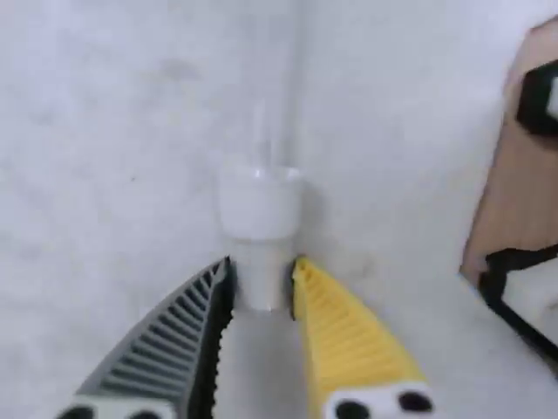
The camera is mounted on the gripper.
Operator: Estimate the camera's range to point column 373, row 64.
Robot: around 118 millimeters
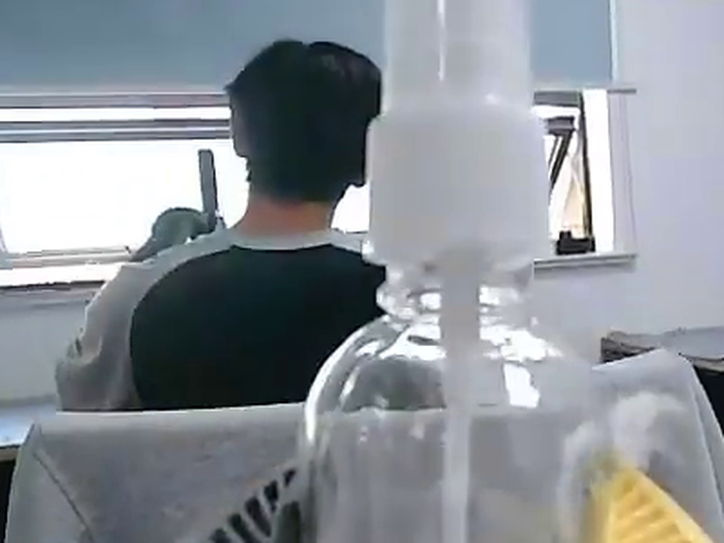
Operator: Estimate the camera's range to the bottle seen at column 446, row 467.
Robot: around 101 millimeters
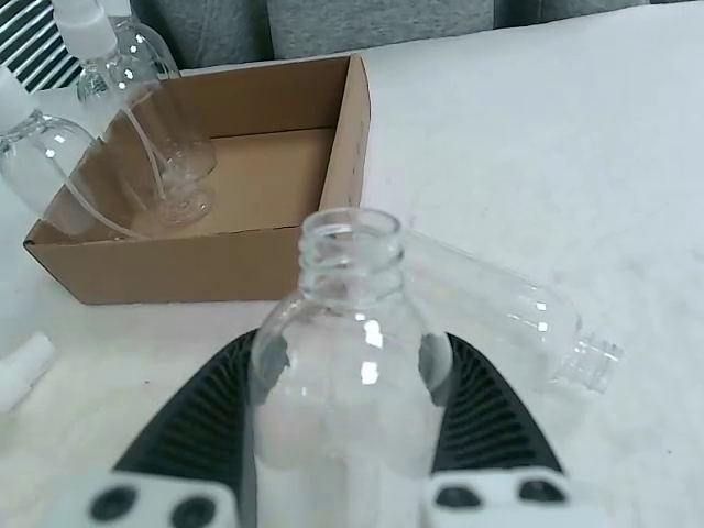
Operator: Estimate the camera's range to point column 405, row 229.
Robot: around 271 millimeters
